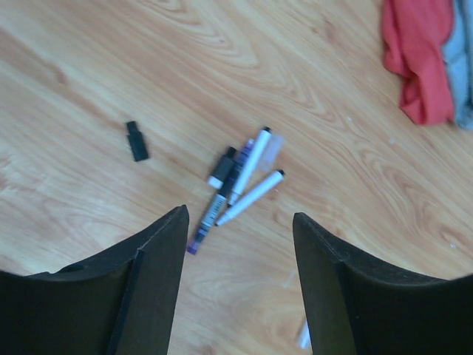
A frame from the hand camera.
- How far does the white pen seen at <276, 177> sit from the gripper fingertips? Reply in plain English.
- From the fingertips, the distance to the white pen seen at <276, 177> comes to 5.5 inches.
